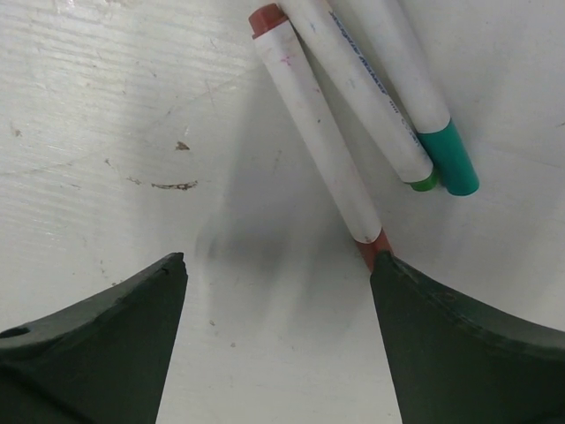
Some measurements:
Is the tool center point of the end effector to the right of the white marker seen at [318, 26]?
no
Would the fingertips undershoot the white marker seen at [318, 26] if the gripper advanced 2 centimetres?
yes
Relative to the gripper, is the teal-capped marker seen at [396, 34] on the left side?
no
